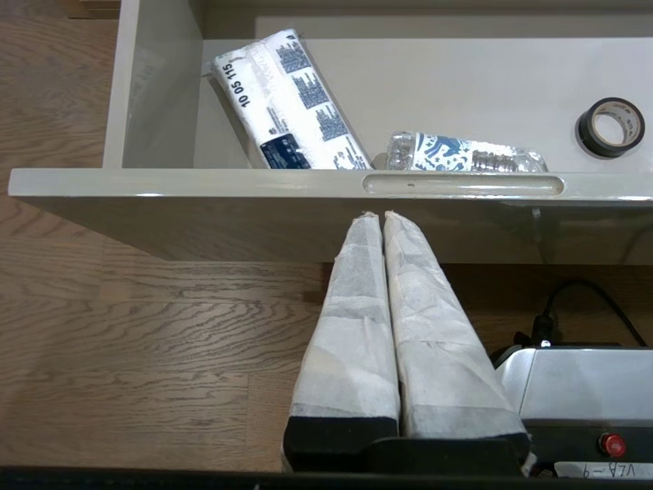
Is it the spot at [222, 461] or the spot at [163, 207] that's closer to the camera?
the spot at [163, 207]
Find the depth of the spot at [273, 327].
83.7cm
Estimate the distance that separates the spot at [122, 214] and the spot at [530, 82].
46.3cm
I'd like the distance from the camera to the spot at [118, 345].
83.6cm
How far does the camera sit from the spot at [122, 214]?
30.3cm
Can you tell how far the spot at [45, 432] is from the camera?
80.8cm
What depth does the camera see the spot at [530, 82] at?
51.0cm
how far the spot at [118, 345] from the spot at [222, 461]
29.0cm
